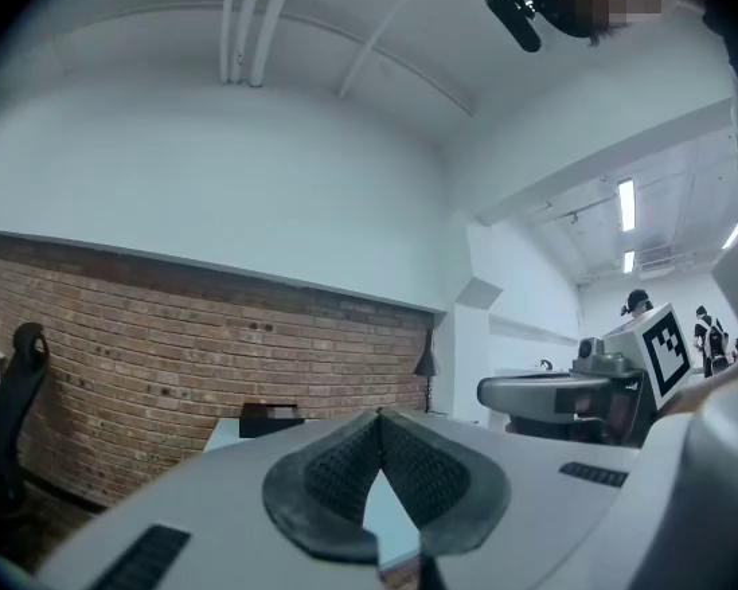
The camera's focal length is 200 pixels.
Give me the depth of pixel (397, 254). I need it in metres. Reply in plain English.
Measured from the camera, pixel (397, 254) is 1.194 metres away.
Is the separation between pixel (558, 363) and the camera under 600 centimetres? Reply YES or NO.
YES
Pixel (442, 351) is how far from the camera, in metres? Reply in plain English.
Pixel (442, 351) is at a depth of 1.265 metres.
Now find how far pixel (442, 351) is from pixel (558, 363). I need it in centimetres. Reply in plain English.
The 3D distance between pixel (558, 363) and pixel (442, 351) comes to 305.1 centimetres.
